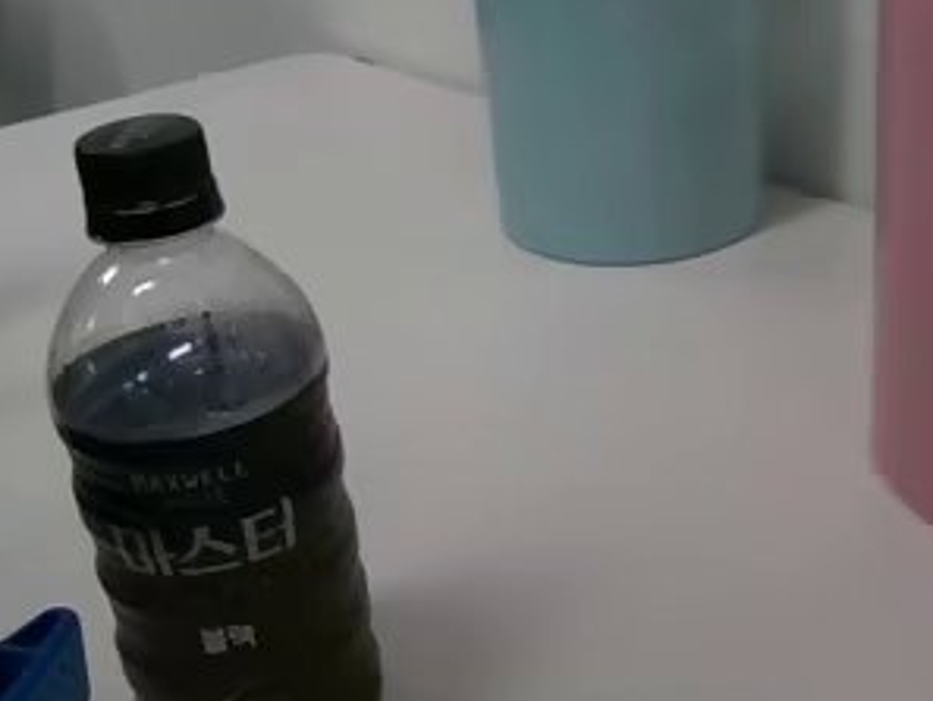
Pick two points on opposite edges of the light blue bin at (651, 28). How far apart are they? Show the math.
True size ≈ 14.1 cm
Endpoints: (482, 28), (758, 28)
Apparent size = 758 − 482 = 276 px
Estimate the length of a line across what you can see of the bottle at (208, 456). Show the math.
True size ≈ 6.5 cm
Endpoints: (73, 480), (336, 434)
Apparent size = √((336 − 73)² + (480 − 434)²) = 267 px
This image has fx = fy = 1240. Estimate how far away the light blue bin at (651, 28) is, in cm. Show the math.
Depth = focal length × true size / apparent size = 1240 × 14.1 / 276 = 63.3 cm
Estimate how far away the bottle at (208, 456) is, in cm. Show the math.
Depth = focal length × true size / apparent size = 1240 × 6.5 / 267 = 30.2 cm
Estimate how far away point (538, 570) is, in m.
0.419
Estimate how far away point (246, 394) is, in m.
0.292
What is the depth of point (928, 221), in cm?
38.6
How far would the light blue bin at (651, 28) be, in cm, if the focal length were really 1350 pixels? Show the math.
Depth = focal length × true size / apparent size = 1350 × 14.1 / 276 = 69.0 cm
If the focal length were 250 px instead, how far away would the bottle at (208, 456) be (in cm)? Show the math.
Depth = focal length × true size / apparent size = 250 × 6.5 / 267 = 6.1 cm
